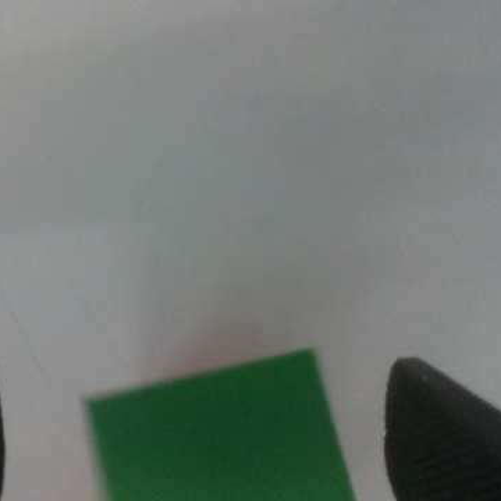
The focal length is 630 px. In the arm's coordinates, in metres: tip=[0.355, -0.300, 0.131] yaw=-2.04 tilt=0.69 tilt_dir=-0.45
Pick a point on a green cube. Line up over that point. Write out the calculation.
Green cube: pixel (215, 432)
Spot straight below the gripper: (200, 410)
Offset right in the picture ≈ 0.003 m
Offset up in the picture ≈ -0.004 m
Picture right, in the arm's axes = (cos(yaw), sin(yaw)) = (cos(-2.04), sin(-2.04)) = (-0.452, -0.892)
Picture up, in the arm's axes = (-sin(yaw), cos(yaw)) = (0.892, -0.452)
Move = offset right * picture right + offset up * picture up = 0.003 * (-0.452, -0.892) + (-0.004) * (0.892, -0.452) = (-0.005, -0.001) m
New position = tip + move = (0.355, -0.300) + (-0.005, -0.001) = (0.350, -0.301) m
Length of the move = sqrt((-0.005)^2 + (-0.001)^2) = 0.005 m
Already lined up (within 0.02 m)? 0.005 < 0.02, so yes
